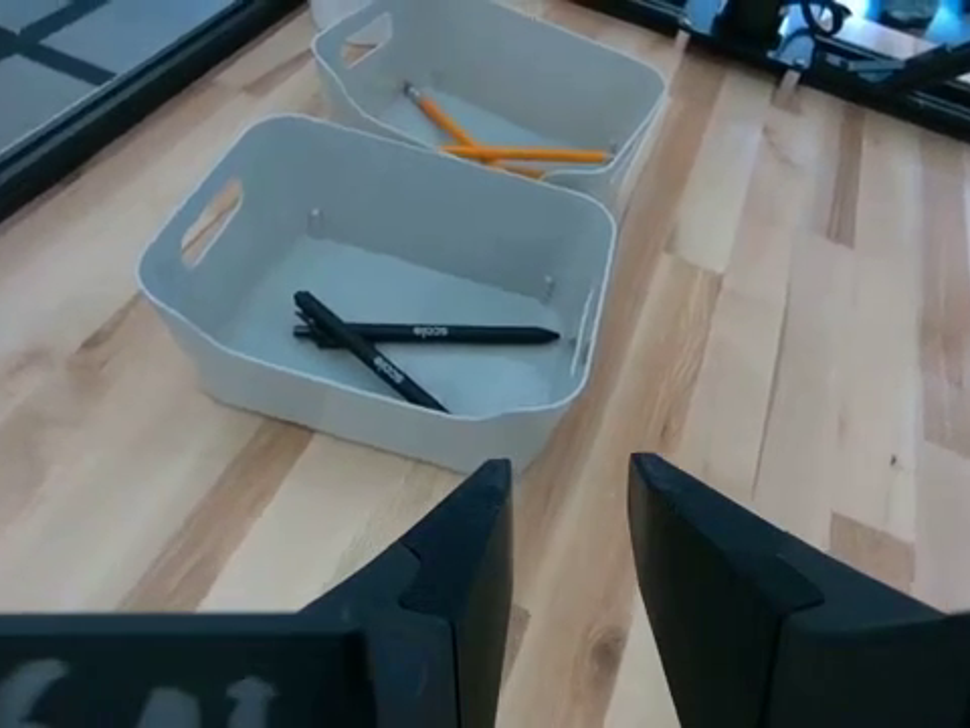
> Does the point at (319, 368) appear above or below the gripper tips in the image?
above
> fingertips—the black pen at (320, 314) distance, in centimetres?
26.3 cm
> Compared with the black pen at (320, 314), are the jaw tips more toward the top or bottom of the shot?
bottom
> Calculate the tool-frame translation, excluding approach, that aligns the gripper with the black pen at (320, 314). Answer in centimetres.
left 10.9 cm / down 3.4 cm
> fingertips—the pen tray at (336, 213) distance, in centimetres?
31.3 cm
